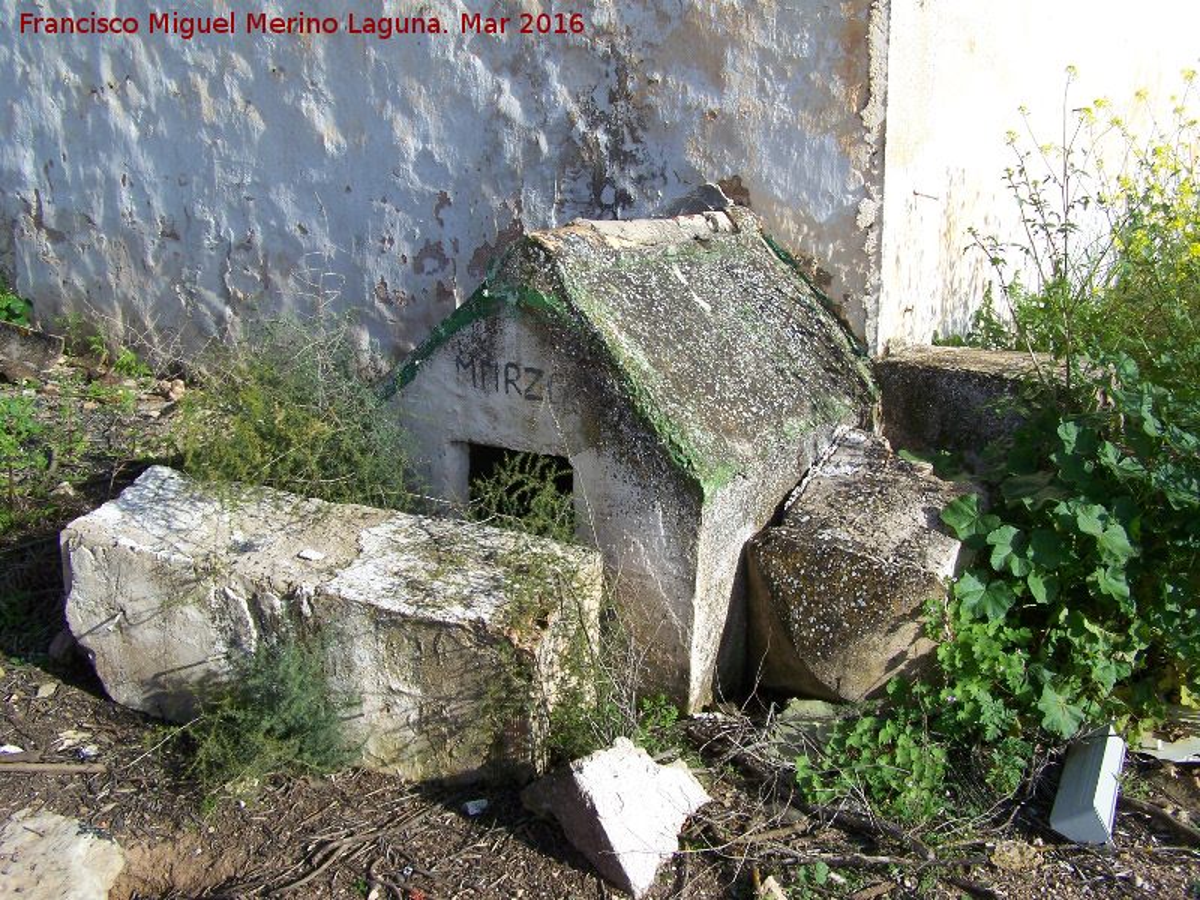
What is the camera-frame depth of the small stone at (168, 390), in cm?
544.5
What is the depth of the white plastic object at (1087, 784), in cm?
263.3
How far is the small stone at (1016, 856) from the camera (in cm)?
251.2
